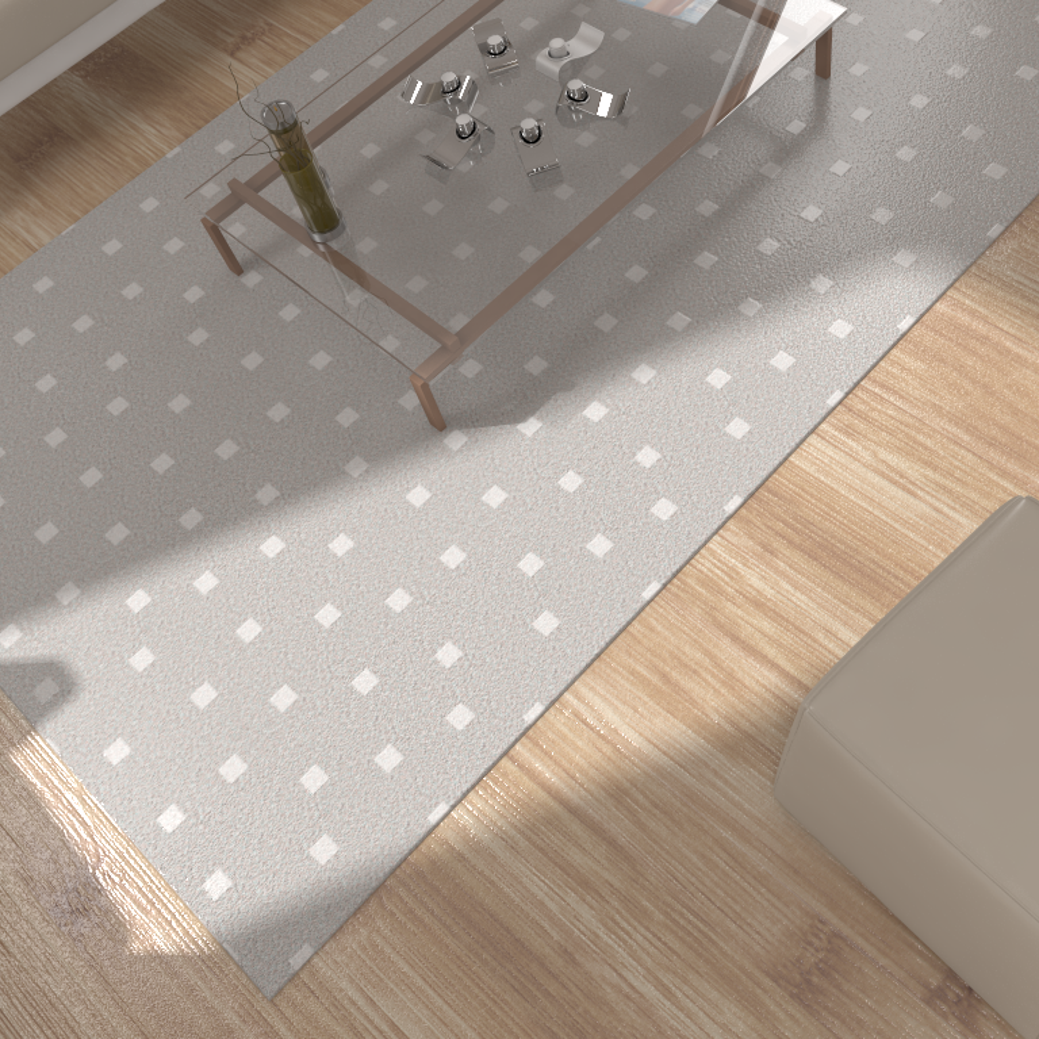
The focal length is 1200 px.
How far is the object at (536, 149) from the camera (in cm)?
228.9
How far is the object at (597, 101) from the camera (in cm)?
233.8
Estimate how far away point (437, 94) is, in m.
2.377
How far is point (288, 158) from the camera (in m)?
2.056
